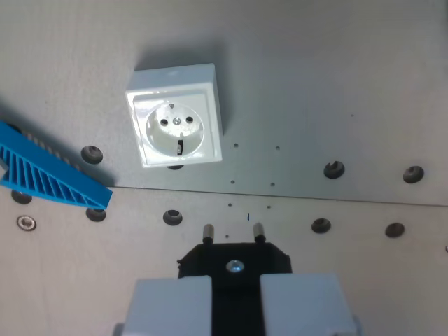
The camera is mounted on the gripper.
### Is the white socket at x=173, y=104 thinner than 2cm across? Answer yes or no.
No.

### Looking at the picture, would you say the white socket is left or right of the grey metal plate at x=325, y=80?
left

